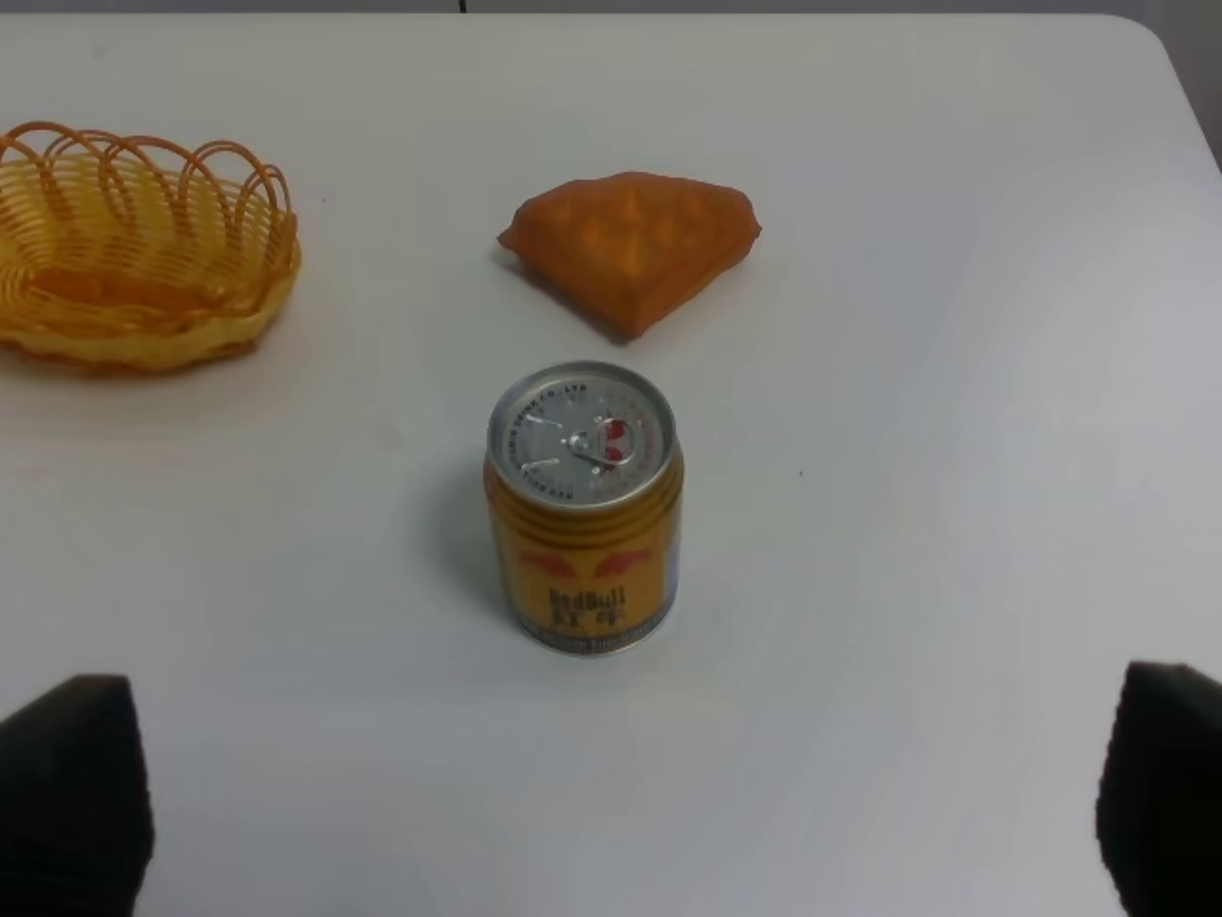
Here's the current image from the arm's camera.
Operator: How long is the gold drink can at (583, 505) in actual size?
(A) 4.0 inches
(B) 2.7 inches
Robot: A
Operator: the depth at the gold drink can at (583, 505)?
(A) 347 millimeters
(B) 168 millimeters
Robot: A
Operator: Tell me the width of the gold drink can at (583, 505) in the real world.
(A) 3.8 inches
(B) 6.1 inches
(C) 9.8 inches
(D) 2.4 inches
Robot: D
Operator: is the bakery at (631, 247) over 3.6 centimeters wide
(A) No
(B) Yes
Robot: B
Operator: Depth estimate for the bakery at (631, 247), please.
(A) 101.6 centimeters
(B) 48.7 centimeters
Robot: B
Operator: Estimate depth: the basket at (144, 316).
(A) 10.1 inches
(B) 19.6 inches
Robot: B
